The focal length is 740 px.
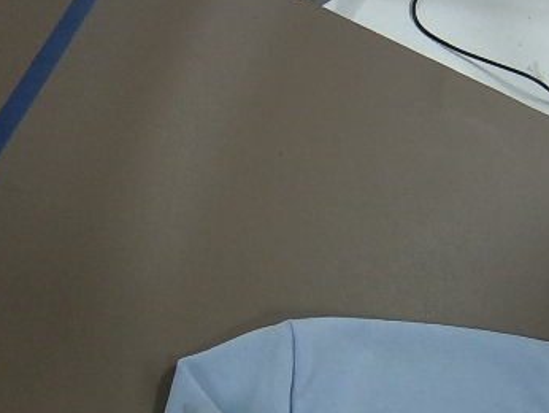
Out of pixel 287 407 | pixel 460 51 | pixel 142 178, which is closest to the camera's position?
pixel 287 407

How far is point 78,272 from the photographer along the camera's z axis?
0.311 metres

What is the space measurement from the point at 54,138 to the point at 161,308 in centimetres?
9.3

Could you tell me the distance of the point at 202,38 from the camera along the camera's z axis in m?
0.400

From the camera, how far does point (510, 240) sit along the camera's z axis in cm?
39.9

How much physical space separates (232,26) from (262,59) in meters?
0.026

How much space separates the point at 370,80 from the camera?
0.426m

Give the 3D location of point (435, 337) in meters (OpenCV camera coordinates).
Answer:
(0.078, 0.063, 0.352)

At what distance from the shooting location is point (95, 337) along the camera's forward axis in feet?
0.982

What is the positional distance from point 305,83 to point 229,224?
0.344 ft

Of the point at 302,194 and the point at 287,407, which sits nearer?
the point at 287,407

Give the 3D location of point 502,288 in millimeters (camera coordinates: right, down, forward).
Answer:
(119, 43, 380)

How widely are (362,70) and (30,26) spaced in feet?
0.588

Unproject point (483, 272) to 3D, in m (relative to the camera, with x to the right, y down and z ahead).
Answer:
(0.110, 0.035, 0.381)

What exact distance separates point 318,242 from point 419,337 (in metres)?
0.067

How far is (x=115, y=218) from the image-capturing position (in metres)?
0.329

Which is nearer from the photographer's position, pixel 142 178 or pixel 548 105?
pixel 142 178

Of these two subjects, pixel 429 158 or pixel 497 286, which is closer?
pixel 497 286

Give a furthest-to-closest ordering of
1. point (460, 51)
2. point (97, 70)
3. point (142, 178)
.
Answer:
point (460, 51) > point (97, 70) > point (142, 178)

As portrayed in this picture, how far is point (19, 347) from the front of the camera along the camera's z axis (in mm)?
288

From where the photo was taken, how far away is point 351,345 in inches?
13.16

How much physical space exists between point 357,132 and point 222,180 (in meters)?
0.087

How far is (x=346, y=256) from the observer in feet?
1.177
